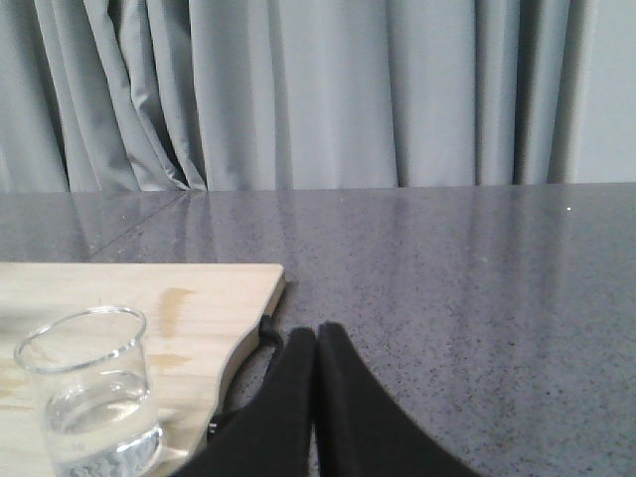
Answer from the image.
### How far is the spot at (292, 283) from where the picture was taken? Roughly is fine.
About 416mm.

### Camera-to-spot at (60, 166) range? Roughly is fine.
About 780mm.

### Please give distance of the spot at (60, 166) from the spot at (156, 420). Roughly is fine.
About 685mm.

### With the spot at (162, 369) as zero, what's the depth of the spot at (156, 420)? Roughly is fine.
About -59mm.

